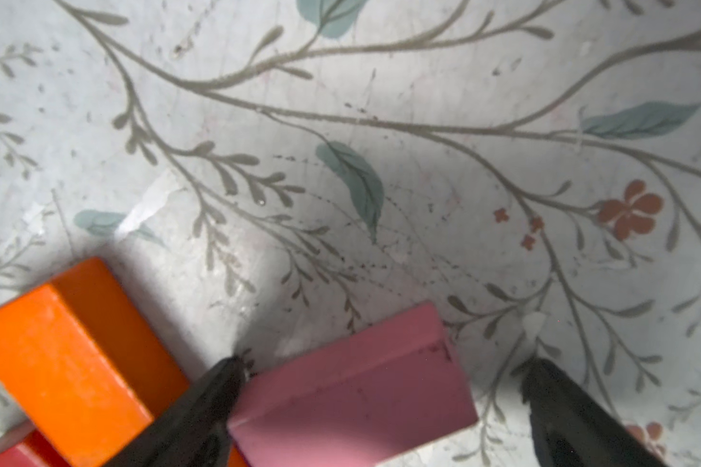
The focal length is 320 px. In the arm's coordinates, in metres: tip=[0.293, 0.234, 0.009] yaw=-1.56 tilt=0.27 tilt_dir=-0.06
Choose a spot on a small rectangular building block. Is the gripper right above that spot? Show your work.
Small rectangular building block: pixel (351, 389)
Spot straight below the gripper: (391, 378)
Offset right in the picture ≈ -0.011 m
Offset up in the picture ≈ 0.007 m, after correcting for the viewing angle (in raw pixels, the point is below the landing spot)
Picture right, in the arm's axes = (cos(yaw), sin(yaw)) = (cos(-1.56), sin(-1.56)) = (0.011, -1.000)
Picture up, in the arm's axes = (-sin(yaw), cos(yaw)) = (1.000, 0.011)
Move = offset right × picture right + offset up × picture up = -0.011 × (0.011, -1.000) + 0.007 × (1.000, 0.011) = (0.007, 0.011) m
Target = tip + move = (0.293, 0.234) + (0.007, 0.011) = (0.300, 0.245) m
Length of the move = √(0.007² + 0.011²) = 0.013 m
Lined up (within 0.02 m)? 0.013 < 0.02, so yes
